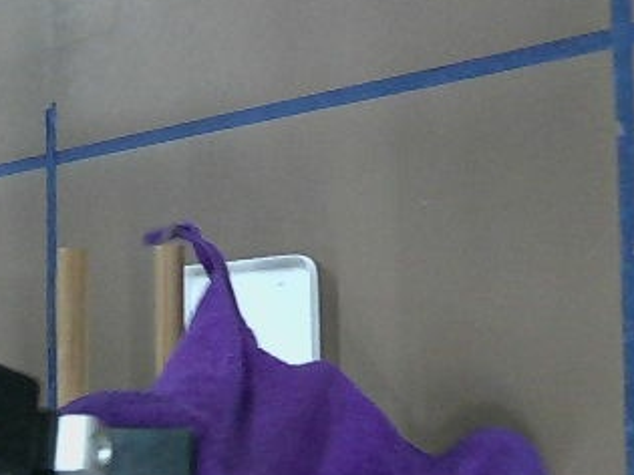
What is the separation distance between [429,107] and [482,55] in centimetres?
3.8

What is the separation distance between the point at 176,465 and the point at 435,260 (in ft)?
0.948

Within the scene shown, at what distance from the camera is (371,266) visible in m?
0.529

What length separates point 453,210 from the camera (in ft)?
1.657

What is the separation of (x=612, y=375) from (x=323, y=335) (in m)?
0.164

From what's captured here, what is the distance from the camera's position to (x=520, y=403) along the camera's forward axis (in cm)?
47.7

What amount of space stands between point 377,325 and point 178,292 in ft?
0.385

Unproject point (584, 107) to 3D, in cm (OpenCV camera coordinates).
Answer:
(13.0, -6.3, 47.3)

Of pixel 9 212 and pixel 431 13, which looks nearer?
pixel 431 13

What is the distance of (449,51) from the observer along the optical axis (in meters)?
0.515

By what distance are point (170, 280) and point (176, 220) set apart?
142mm

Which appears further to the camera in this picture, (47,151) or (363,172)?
(47,151)

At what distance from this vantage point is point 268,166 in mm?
573

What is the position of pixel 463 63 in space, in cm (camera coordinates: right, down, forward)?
(7.7, -9.2, 51.0)

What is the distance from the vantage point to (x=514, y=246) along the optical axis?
486 millimetres

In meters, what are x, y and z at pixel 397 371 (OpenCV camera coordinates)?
(0.044, 0.074, 0.515)

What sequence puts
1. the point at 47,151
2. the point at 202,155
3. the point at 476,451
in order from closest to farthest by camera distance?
the point at 476,451
the point at 202,155
the point at 47,151

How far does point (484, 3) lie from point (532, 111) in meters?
0.066

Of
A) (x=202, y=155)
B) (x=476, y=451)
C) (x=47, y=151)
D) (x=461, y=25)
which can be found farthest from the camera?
(x=47, y=151)

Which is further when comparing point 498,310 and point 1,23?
point 1,23

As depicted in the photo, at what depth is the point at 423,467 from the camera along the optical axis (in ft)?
1.475

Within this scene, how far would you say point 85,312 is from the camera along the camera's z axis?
0.474 metres

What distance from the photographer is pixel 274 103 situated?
1.888 feet
